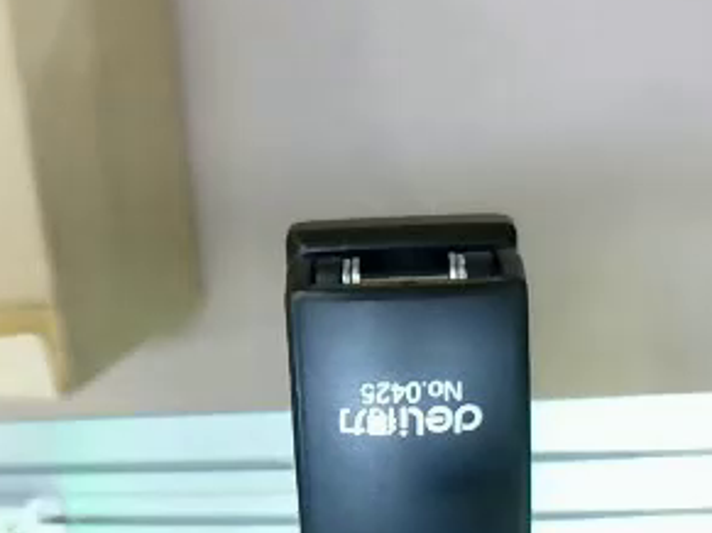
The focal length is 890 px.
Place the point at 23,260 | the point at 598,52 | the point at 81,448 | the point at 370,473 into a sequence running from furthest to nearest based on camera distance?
the point at 81,448 → the point at 23,260 → the point at 598,52 → the point at 370,473

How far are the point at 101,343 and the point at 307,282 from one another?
0.104 meters

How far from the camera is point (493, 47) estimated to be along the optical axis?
0.750 feet

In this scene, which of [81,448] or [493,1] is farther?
[81,448]

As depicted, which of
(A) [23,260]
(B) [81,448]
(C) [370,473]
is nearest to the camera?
(C) [370,473]

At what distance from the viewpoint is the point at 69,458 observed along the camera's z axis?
1.419 feet

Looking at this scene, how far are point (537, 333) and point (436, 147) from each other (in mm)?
57

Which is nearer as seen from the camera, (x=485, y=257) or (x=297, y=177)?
(x=485, y=257)

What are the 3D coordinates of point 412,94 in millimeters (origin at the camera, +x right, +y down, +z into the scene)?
(15, -46, 234)

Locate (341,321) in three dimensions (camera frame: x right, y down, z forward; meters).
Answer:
(-0.002, 0.006, 0.097)

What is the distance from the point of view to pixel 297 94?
239mm

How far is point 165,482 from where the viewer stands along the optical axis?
0.426 meters

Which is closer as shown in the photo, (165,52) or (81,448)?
(165,52)

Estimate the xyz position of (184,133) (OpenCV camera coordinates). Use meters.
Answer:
(-0.048, -0.038, 0.246)

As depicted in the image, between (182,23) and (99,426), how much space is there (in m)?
0.251

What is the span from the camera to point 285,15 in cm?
23.6

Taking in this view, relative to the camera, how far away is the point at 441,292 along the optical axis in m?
0.097

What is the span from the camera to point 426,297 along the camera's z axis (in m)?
0.097

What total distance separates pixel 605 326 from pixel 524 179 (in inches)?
1.80

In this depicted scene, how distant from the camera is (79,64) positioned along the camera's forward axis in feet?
0.602

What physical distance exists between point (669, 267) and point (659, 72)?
53mm

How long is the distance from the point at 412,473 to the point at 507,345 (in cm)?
1.8

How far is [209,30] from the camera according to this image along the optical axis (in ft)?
0.787
